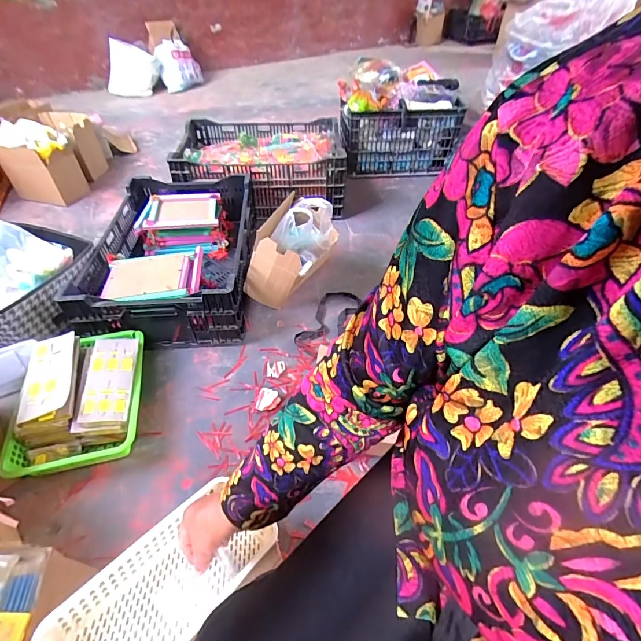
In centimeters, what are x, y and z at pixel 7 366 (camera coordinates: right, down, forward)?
(-73.0, 10.7, 87.7)

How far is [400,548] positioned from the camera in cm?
28.5

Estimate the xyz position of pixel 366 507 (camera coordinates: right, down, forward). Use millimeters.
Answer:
(40, 163, 328)

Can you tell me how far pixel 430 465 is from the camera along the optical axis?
21.7 cm

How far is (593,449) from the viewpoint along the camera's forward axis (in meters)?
0.146

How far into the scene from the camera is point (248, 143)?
151.6 centimetres

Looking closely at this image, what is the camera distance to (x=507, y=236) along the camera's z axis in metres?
0.151

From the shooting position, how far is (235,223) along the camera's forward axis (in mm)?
1396

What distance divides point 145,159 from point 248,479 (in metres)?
1.974

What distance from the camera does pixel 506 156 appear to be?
160 millimetres

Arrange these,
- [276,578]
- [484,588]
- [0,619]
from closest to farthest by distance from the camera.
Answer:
[484,588], [276,578], [0,619]

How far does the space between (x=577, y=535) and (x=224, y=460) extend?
0.723 metres

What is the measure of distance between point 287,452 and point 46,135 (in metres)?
1.694

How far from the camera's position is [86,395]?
0.758 metres

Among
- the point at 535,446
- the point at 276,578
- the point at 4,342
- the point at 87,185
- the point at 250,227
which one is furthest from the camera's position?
the point at 87,185

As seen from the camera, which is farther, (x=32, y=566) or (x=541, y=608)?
(x=32, y=566)

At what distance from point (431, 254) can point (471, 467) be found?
11.0 cm

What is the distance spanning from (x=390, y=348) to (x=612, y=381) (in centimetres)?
13.2

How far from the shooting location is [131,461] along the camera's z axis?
2.546ft

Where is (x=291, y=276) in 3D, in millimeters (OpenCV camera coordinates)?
(-78, -118, 1003)

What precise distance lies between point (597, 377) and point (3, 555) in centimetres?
68.0

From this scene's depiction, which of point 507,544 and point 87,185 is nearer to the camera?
point 507,544

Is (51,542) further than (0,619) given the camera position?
Yes
